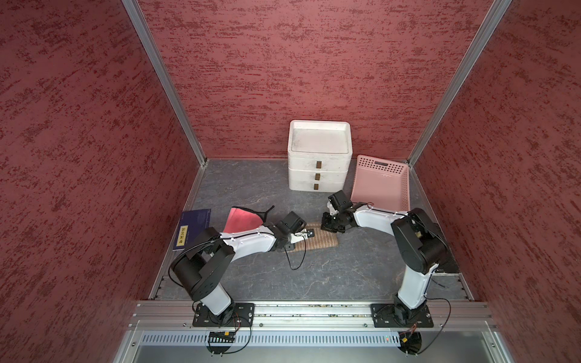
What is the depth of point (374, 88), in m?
0.943
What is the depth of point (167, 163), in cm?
93.9
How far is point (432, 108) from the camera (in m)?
1.027
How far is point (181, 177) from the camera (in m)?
1.062
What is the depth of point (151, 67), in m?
0.850
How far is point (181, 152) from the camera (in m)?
1.059
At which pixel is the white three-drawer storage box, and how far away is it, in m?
(320, 153), 0.916 m
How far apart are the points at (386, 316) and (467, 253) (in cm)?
42.7
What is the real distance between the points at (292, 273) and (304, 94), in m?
0.746
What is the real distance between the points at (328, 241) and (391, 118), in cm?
66.1
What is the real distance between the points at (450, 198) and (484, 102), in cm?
40.2
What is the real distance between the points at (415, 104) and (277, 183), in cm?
75.4
